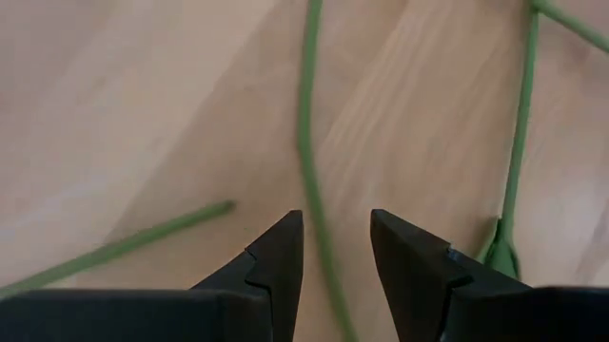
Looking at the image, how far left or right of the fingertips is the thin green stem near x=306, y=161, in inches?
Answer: 0.4 in to the left
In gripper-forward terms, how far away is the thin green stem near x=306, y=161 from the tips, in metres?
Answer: 0.022 m
